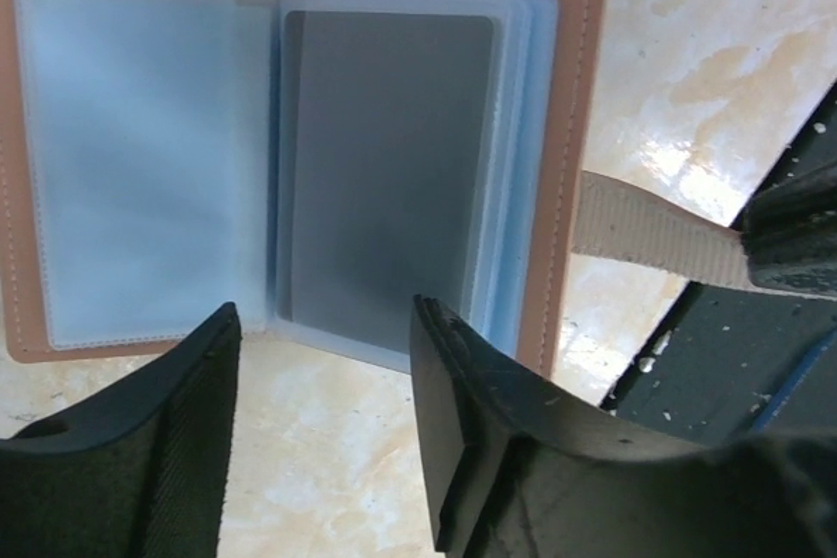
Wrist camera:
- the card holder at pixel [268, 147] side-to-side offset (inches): left by 0.7
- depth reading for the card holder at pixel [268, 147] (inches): 6.8
